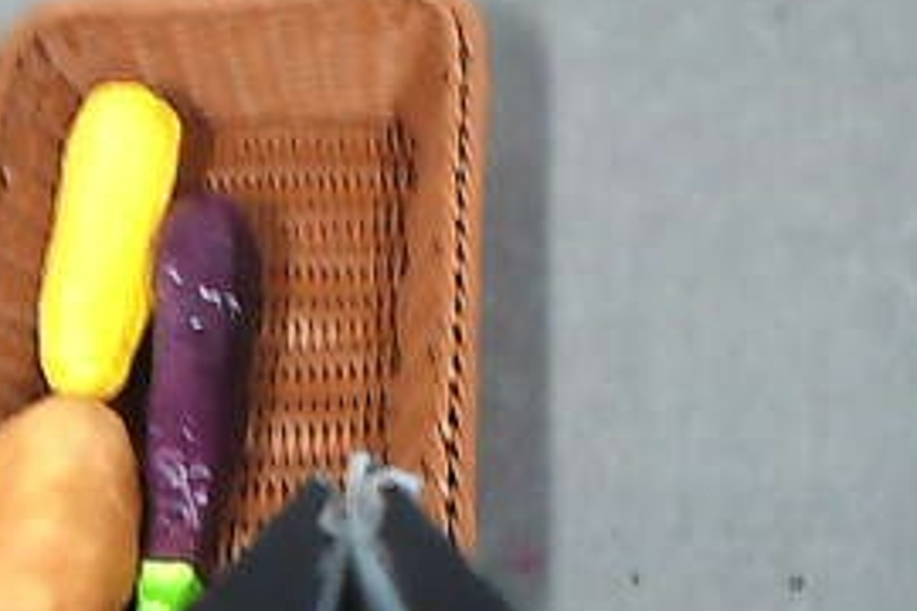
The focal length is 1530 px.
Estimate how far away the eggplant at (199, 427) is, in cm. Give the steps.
Real size ≈ 3.3 cm
Edge pixels: (143, 422), (238, 431)
Apparent size = sqrt((238 - 143)^2 + (431 - 422)^2) = 95 px
Depth = focal length * real size / apparent size = 1530 * 3.3 / 95 = 53.1 cm
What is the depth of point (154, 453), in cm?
52.1
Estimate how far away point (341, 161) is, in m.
0.620
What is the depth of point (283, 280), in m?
0.594
